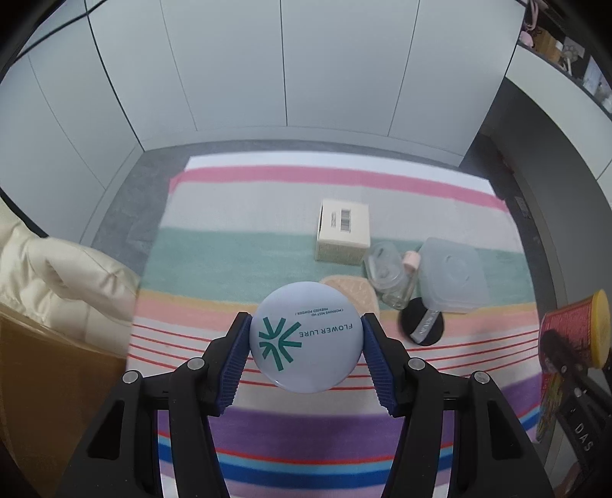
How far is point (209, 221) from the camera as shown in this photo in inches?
11.00

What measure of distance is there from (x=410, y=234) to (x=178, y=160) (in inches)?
46.41

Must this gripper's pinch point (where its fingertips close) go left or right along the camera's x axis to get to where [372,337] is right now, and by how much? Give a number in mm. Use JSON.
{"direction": "right", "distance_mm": 30}

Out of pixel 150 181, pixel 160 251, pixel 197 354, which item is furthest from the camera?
pixel 150 181

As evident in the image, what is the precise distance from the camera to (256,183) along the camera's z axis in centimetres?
30.7

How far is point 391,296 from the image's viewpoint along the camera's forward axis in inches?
8.91

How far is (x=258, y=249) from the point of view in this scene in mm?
263

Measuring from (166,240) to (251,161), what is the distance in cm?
17.0

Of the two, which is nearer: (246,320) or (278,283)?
(246,320)

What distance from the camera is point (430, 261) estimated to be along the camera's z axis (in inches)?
8.87

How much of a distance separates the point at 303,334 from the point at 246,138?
117.5cm

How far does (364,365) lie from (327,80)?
3.177 feet

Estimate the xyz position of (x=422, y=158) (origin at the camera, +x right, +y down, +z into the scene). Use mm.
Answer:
(596, -513, 1010)

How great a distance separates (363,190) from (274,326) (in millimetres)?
251

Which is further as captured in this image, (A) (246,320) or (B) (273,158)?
(B) (273,158)

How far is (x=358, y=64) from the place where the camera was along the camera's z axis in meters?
0.649

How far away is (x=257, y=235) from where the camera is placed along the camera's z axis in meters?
0.271

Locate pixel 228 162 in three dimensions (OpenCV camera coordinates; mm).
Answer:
(-117, -150, 328)

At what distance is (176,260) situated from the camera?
10.03 inches

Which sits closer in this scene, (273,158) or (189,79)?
(273,158)

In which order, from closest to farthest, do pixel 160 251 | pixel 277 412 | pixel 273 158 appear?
1. pixel 277 412
2. pixel 160 251
3. pixel 273 158

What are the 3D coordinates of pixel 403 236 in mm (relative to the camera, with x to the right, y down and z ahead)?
(123, -29, 273)

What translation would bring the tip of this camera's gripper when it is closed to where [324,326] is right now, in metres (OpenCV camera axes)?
(0.010, -0.004, -0.025)

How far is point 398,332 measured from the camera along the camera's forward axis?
0.223 m

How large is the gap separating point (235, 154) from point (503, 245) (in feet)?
1.472

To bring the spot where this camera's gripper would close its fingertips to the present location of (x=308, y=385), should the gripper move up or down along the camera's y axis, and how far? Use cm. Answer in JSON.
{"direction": "down", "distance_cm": 2.6}

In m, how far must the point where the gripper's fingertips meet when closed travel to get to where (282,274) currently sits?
0.124
